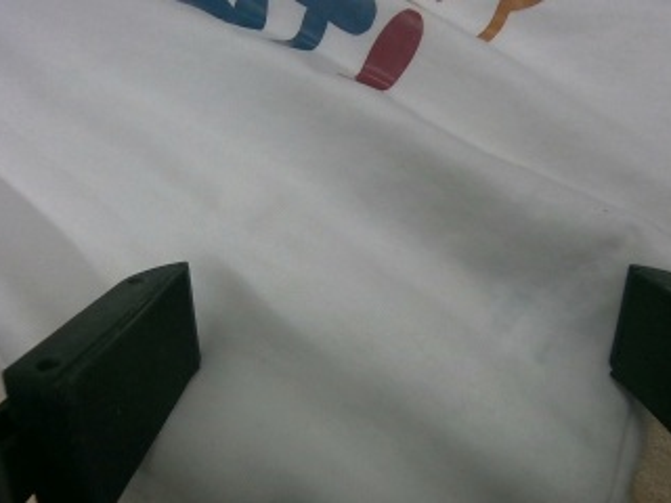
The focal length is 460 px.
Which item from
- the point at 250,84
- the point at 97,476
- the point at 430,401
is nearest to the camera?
the point at 97,476

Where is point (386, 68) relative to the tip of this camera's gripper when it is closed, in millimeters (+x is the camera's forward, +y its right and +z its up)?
(14, -2, 57)

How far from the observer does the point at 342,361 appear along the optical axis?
3.44 inches

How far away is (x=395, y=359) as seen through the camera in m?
0.086

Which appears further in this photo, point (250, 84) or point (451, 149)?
point (250, 84)

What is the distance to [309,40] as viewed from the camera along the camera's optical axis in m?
0.132

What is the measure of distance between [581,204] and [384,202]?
1.59 inches

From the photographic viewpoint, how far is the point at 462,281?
3.65 inches

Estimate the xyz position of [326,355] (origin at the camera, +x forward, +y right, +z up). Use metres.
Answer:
(0.088, -0.002, -0.020)

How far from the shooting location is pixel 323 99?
12.1cm

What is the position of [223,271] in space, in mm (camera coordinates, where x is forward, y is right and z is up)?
(97, -23, -4)

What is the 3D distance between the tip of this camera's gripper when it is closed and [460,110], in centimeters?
4.8

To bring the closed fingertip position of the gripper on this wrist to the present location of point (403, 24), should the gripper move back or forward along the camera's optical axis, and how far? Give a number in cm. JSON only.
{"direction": "forward", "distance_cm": 1.9}

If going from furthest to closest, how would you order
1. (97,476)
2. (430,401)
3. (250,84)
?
1. (250,84)
2. (430,401)
3. (97,476)

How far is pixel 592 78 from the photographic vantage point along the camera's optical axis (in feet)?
0.403

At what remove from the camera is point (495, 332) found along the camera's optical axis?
0.291ft

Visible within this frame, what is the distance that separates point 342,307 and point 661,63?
11.4cm

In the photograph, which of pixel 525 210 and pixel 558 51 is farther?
pixel 558 51

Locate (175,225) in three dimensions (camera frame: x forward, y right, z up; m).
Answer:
(0.101, -0.035, 0.006)

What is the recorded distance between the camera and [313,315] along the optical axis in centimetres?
8.9

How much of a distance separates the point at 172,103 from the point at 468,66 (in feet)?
0.268

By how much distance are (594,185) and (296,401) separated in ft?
0.289

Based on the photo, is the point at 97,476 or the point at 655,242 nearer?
the point at 97,476

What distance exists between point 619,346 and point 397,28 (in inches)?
4.03

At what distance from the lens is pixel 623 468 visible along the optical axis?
90mm

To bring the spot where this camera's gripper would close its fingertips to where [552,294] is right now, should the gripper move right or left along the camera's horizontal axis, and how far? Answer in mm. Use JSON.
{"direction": "right", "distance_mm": 28}
